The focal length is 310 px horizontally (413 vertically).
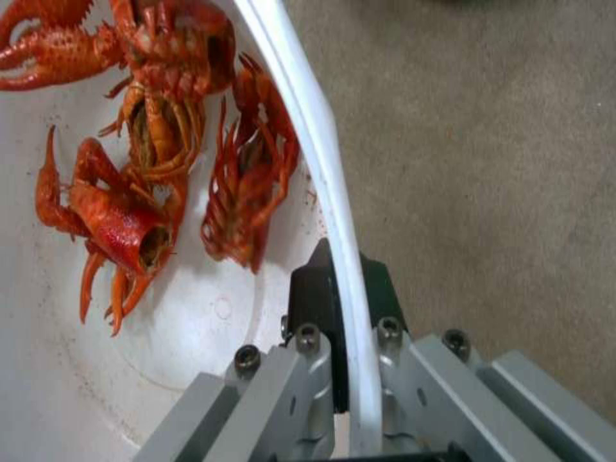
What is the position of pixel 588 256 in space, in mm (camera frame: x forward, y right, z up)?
(587, 528, -34)

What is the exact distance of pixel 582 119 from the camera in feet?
1.89

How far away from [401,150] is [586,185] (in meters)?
0.34

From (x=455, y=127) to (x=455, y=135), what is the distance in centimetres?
1.3

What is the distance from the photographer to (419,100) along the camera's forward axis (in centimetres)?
66.4

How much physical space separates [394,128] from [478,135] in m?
0.17

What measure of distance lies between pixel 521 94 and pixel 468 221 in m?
0.21

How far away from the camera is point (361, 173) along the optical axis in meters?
0.72

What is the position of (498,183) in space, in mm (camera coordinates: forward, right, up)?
(627, 383, 73)

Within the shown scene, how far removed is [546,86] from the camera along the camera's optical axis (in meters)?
0.59

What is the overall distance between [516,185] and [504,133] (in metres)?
0.08

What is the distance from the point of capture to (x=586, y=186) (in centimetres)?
58.2

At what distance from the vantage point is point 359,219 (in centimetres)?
72.2

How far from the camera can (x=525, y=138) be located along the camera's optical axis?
0.61 m

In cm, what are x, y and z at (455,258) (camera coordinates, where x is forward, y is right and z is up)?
(66.2, 31.2, -4.2)

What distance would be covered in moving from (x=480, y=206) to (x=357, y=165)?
10.35 inches

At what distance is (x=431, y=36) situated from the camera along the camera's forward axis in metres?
0.65

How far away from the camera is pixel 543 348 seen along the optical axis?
0.62 m
